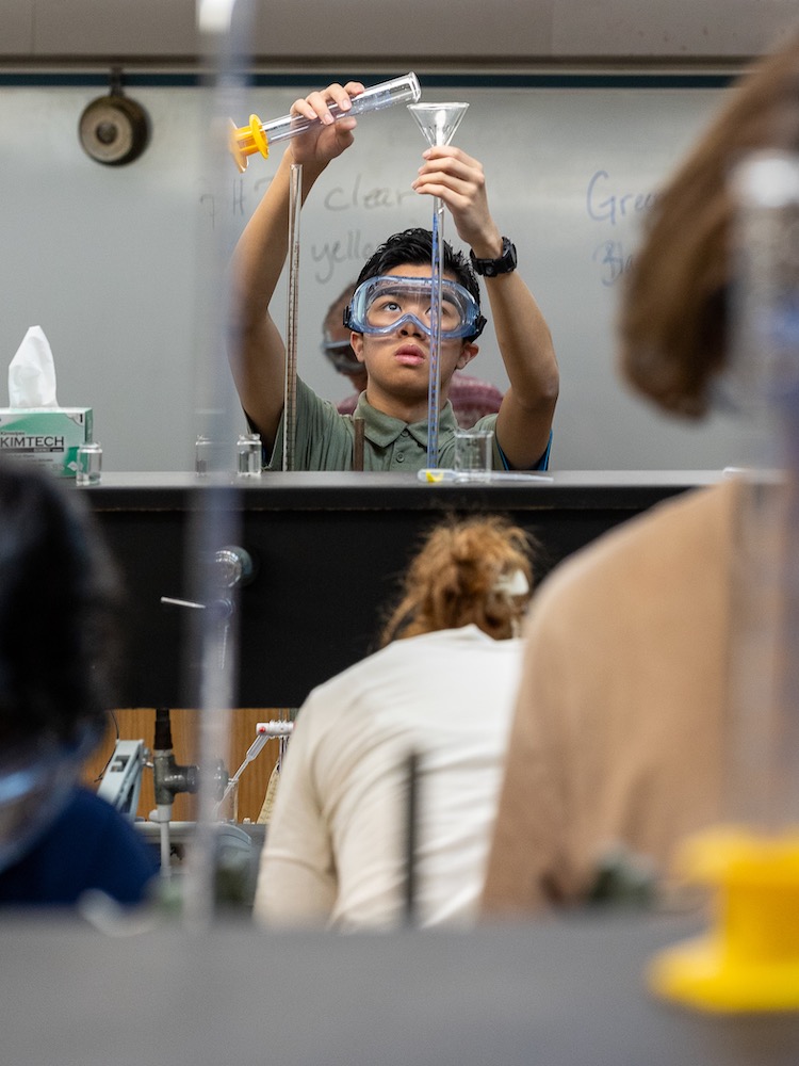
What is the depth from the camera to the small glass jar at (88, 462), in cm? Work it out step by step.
Edge pixels: (89, 443), (88, 486)
True span across the view ≈ 4.5 cm
Span in pixels = √((89 − 88)² + (486 − 443)²) = 43 px
Focal length ≈ 2930 px
Distance = focal length × true span / span in pixels = 2930 × 4.5 / 43 = 306.6 cm
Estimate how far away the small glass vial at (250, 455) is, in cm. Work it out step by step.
Edge pixels: (250, 433), (250, 477)
True span across the view ≈ 4.7 cm
Span in pixels = 477 − 433 = 44 px
Distance = focal length × true span / span in pixels = 2930 × 4.7 / 44 = 313.0 cm
